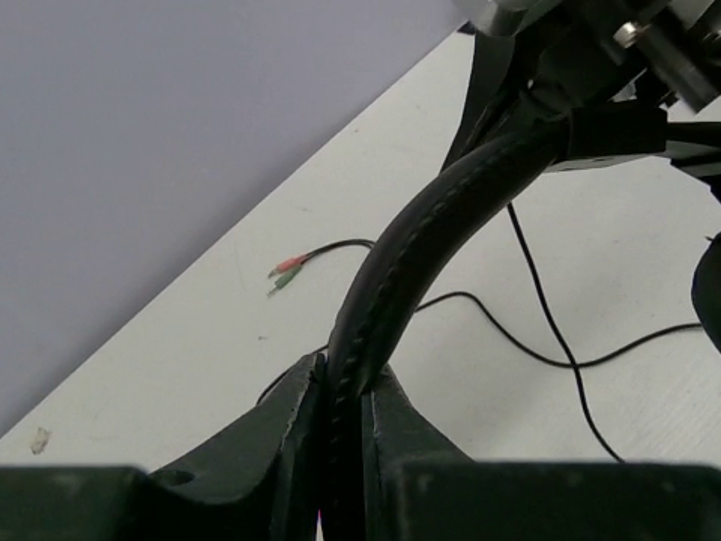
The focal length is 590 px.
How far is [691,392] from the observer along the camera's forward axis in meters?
0.41

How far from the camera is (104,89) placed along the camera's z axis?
579 millimetres

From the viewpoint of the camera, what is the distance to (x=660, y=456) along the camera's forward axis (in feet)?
1.30

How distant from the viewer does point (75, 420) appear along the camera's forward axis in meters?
0.62

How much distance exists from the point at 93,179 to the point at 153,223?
8.3cm

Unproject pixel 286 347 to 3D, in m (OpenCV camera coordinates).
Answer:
(-0.072, 0.076, 0.576)

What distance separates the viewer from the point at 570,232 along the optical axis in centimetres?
54.0

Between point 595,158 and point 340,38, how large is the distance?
0.64 metres

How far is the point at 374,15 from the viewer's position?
0.74 meters

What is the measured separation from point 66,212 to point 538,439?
50.0 cm

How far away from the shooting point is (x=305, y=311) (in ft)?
1.95

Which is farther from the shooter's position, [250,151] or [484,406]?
[250,151]

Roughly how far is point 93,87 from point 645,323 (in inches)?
21.16

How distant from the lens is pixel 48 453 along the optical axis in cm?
60.2

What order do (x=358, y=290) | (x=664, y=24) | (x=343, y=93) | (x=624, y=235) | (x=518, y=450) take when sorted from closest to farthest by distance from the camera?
(x=358, y=290) → (x=664, y=24) → (x=518, y=450) → (x=624, y=235) → (x=343, y=93)

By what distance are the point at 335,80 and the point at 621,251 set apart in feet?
1.34

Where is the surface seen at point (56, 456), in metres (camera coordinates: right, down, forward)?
(-0.313, 0.191, 0.595)

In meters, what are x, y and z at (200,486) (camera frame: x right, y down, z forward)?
(-0.020, 0.026, 0.071)

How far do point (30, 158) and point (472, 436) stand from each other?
47.6 cm

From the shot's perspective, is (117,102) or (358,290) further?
(117,102)

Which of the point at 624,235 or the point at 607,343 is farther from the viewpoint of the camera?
the point at 624,235

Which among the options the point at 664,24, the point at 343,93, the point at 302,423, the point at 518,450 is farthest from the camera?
the point at 343,93

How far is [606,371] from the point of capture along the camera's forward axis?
1.464ft
